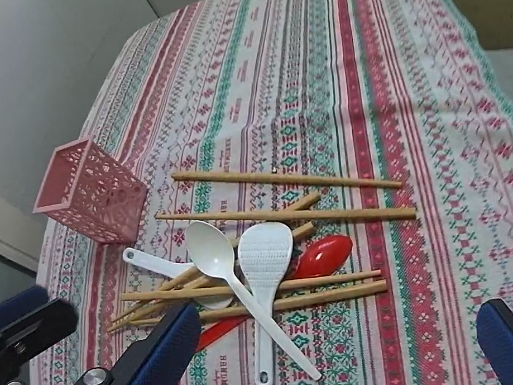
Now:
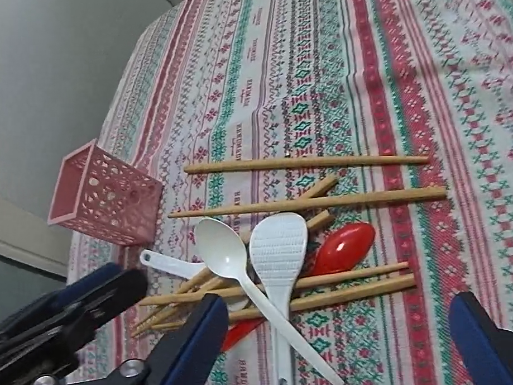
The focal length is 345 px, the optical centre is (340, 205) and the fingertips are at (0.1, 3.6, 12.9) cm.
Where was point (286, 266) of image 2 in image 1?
[272, 269]
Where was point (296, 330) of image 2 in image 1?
[278, 327]
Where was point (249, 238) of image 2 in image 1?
[238, 243]
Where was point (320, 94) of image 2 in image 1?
[307, 120]
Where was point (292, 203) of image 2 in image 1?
[277, 214]
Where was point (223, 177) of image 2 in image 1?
[210, 186]
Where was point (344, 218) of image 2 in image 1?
[325, 230]
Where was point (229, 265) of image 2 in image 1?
[217, 265]
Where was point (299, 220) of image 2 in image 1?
[285, 229]
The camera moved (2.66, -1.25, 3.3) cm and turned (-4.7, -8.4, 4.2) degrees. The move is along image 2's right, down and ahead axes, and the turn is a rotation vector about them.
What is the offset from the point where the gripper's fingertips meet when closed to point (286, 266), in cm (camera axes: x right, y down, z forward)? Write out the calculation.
Match in image 1: (272, 269)
Lens distortion: small
With the camera's turn undone = (272, 269) rotated by (4.7, 8.4, -4.2) degrees = (328, 242)
Parallax in x = 328 − 286 = 42 px
Pixels from centre = 328 − 340 = -12 px
Depth = (focal length × move right − pixels from centre × move ahead) ÷ parallax = (345 × 2.66 − (-12) × 3.3) ÷ 42 = (917.7 − (-39.6)) ÷ 42 = 957.3 ÷ 42 = 22.8 cm
Right of the camera = (x − centre x) × depth ÷ focal length = (286 − 340) × 22.8 ÷ 345 = -3.6 cm
Down from the camera = (y − centre y) × depth ÷ focal length = (266 − 205) × 22.8 ÷ 345 = 4.0 cm
Offset = (right, down, depth) − fingertips = (-3.6, 4.0, 22.8) − (0.1, 3.6, 12.9) = (-3.7, 0.4, 9.9) cm
Between the fingers? no
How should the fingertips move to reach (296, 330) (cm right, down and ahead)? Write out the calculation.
Match in image 1: (278, 327)
Lens distortion: small
With the camera's turn undone = (278, 327) rotated by (4.7, 8.4, -4.2) degrees = (338, 297)
Parallax in x = 338 − 296 = 42 px
Pixels from centre = 338 − 340 = -2 px
Depth = (focal length × move right − pixels from centre × move ahead) ÷ parallax = (345 × 2.66 − (-2) × 3.3) ÷ 42 = (917.7 − (-6.6)) ÷ 42 = 924.3 ÷ 42 = 22.0 cm
Right of the camera ≈ -3.0 cm
Down from the camera ≈ 8.4 cm
Offset = (right, down, depth) − fingertips = (-3.0, 8.4, 22.0) − (0.1, 3.6, 12.9) = (-3.1, 4.8, 9.1) cm
Between the fingers? no
